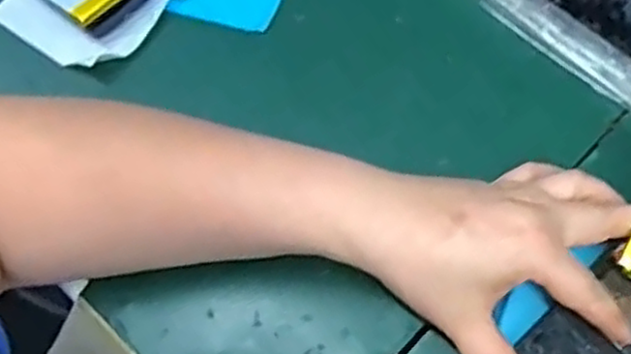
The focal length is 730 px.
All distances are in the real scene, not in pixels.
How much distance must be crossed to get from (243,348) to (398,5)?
229mm

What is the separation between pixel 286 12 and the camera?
1.563 feet

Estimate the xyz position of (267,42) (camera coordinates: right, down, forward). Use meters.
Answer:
(-0.027, -0.083, 0.472)

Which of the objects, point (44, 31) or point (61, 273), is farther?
point (44, 31)

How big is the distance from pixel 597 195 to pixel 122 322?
0.867 ft

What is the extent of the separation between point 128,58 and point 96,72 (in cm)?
2.0

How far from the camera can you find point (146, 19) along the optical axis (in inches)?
18.72

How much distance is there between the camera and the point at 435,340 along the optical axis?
1.258ft

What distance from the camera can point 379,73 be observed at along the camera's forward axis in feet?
1.511

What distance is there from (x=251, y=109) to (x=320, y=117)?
0.043 meters

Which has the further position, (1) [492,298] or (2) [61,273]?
(2) [61,273]

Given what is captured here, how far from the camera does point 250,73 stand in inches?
18.38

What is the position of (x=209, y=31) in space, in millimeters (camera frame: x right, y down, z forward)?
(-62, -88, 470)

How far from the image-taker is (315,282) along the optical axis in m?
0.401

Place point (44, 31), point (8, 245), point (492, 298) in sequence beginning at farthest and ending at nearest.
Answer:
point (44, 31)
point (8, 245)
point (492, 298)

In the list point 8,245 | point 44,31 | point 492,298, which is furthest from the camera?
point 44,31

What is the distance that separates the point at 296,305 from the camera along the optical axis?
39.9 cm

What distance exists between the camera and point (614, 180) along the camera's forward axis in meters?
0.405

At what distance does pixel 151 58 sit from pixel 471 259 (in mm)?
243

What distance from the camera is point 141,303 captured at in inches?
16.34

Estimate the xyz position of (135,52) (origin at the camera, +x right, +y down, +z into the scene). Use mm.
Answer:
(-106, -74, 469)

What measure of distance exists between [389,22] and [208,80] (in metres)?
0.117
